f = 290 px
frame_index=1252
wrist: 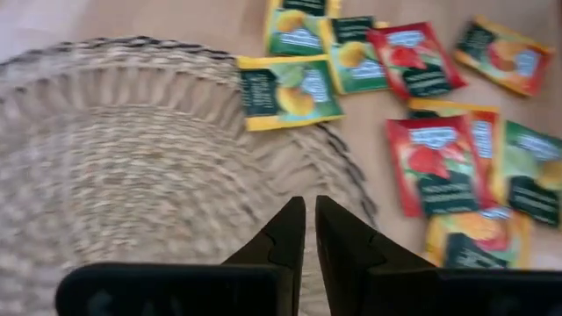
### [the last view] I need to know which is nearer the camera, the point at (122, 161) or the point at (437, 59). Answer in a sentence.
It looks like the point at (122, 161) is nearer.

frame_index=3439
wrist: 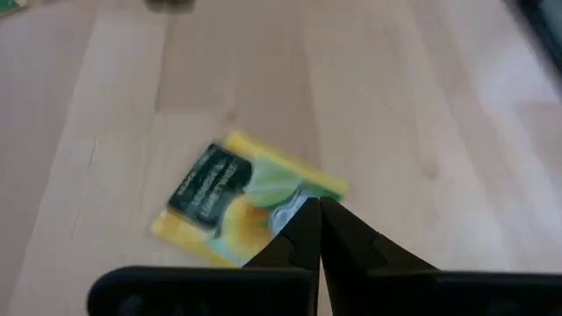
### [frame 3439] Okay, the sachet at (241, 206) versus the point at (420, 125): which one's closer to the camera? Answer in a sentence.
The sachet at (241, 206) is closer to the camera.

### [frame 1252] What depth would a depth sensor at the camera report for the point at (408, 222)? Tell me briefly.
Maybe 7.8 inches.

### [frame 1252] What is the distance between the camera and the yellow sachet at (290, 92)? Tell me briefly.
Maybe 8.8 inches.

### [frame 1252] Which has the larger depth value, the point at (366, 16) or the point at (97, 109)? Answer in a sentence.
The more distant is the point at (366, 16).

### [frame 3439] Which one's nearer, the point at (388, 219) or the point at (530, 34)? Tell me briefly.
The point at (388, 219), it seems.

